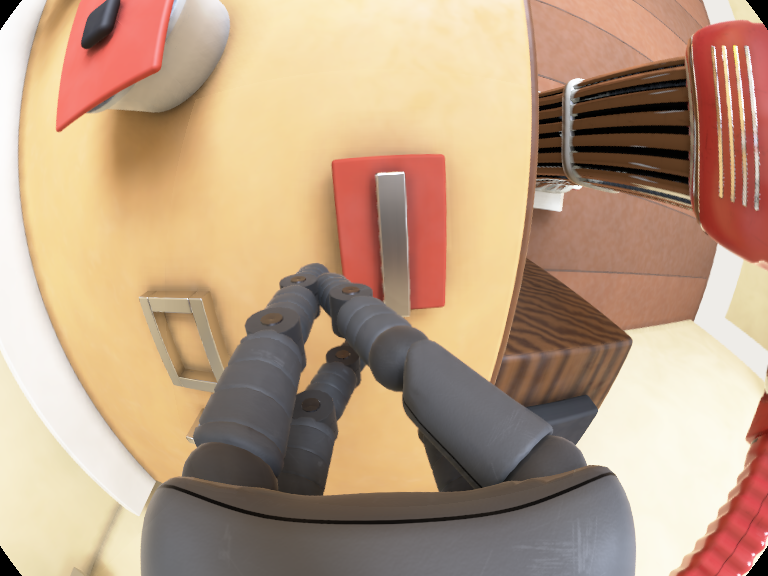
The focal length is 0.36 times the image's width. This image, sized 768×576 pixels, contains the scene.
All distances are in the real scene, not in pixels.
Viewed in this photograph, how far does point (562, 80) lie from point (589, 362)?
122.9 cm

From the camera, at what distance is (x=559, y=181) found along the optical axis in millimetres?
611

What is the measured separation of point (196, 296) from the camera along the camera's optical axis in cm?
23.5

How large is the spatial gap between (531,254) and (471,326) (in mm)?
1102

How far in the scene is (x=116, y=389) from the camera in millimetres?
321

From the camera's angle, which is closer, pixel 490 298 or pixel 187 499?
pixel 187 499

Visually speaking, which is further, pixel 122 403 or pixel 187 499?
pixel 122 403

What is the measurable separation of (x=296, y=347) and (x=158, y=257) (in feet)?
0.897

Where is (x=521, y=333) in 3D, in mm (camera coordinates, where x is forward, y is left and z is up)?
(481, -261, -86)

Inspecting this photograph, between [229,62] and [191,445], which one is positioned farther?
[191,445]

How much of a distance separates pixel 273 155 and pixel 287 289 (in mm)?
160

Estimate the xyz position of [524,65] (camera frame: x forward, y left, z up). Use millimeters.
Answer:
(170, -125, 198)

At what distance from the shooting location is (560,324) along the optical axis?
0.505m

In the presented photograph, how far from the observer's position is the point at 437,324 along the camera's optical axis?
10.63 inches

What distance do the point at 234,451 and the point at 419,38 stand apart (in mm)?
271

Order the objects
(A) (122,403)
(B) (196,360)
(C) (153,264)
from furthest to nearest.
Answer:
(A) (122,403), (B) (196,360), (C) (153,264)

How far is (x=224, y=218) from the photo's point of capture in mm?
221

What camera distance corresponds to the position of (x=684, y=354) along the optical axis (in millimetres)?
1049

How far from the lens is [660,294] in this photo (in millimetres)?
1301

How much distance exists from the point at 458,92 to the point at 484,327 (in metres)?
0.224

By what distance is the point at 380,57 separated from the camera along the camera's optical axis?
0.171 m

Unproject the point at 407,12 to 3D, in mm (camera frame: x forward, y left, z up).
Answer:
(152, -20, 231)

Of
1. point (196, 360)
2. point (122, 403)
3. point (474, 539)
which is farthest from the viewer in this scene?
point (122, 403)
